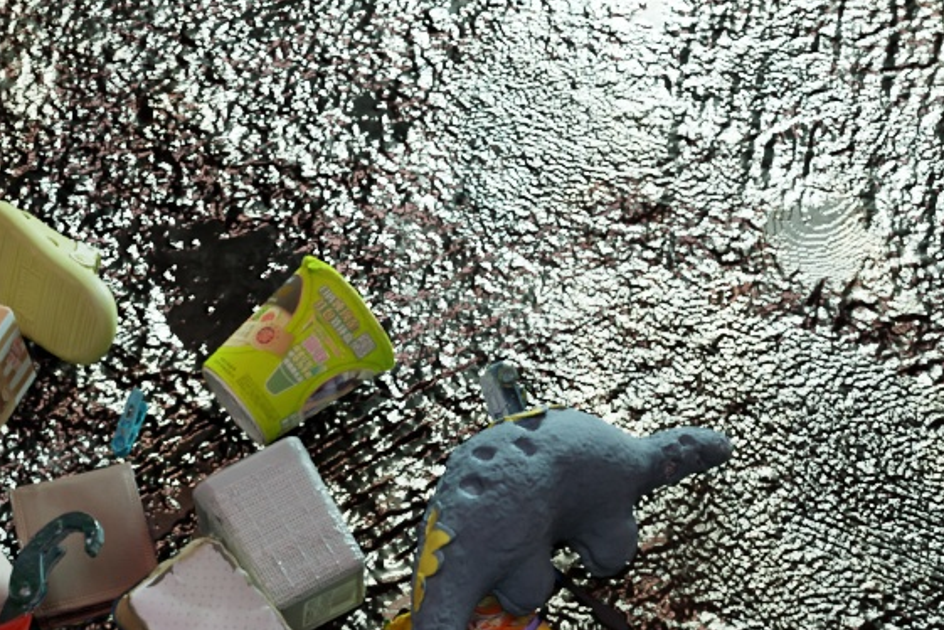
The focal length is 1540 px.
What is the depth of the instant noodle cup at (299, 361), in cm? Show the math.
Edge pixels: (229, 415), (361, 295)
Actual size: about 13.9 cm
Size in pixels = sqrt((361 - 229)^2 + (415 - 295)^2) = 178 px
Depth = focal length * actual size / size in pixels = 1540 * 13.9 / 178 = 120.3 cm
